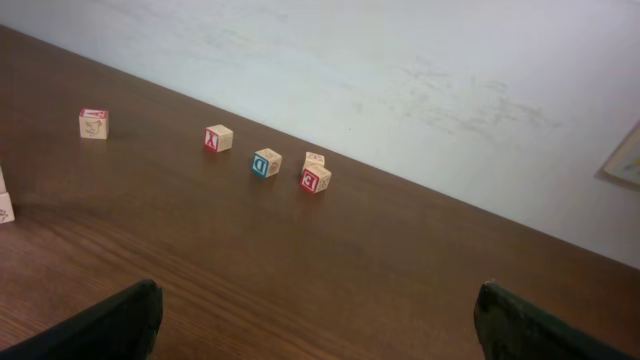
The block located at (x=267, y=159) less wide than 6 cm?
yes

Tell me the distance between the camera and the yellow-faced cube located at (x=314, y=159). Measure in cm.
51.0 cm, roughly.

